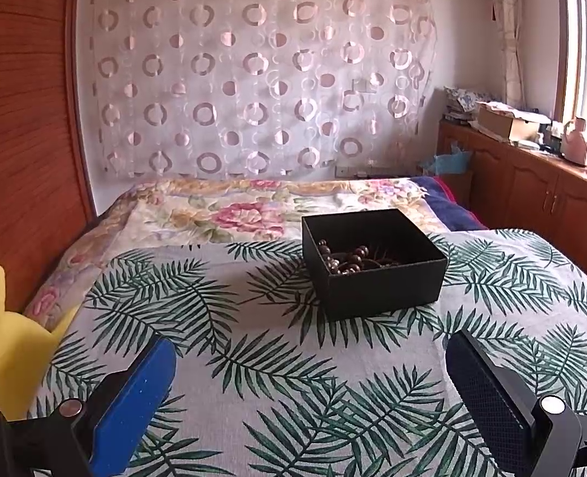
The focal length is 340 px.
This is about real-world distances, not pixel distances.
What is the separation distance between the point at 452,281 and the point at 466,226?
0.894m

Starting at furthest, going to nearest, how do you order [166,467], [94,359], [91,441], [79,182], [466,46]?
[466,46], [79,182], [94,359], [166,467], [91,441]

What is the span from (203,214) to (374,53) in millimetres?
1522

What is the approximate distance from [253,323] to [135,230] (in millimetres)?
859

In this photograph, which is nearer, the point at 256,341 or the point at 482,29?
the point at 256,341

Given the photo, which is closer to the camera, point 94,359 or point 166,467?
point 166,467

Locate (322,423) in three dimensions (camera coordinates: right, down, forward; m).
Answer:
(0.020, 0.138, 0.225)

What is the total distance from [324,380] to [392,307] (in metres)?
0.113

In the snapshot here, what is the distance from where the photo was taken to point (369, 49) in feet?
6.151

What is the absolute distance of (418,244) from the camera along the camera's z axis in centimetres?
37.1

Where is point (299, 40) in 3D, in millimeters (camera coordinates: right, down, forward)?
(25, -1220, 1828)

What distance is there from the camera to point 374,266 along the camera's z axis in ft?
1.169

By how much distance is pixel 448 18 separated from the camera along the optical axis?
5.894ft

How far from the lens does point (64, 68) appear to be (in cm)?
90.8

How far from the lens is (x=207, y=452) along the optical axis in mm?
201

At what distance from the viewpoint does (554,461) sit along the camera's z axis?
4.0 centimetres

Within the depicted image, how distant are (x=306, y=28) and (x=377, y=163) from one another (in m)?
1.027

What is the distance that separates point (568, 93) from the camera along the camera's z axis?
135.0cm

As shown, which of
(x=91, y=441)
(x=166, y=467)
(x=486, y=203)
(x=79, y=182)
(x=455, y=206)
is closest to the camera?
(x=91, y=441)

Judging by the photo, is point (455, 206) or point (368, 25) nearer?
point (455, 206)

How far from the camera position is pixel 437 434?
0.674 feet

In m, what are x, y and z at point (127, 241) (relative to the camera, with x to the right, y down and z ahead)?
(-0.516, 0.009, 0.958)

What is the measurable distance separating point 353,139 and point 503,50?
4.063 feet
